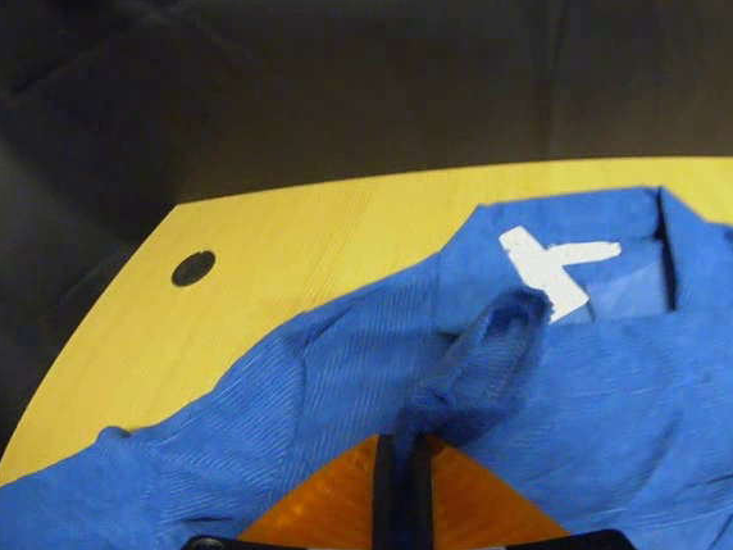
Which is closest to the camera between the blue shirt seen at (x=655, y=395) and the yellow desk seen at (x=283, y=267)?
the blue shirt
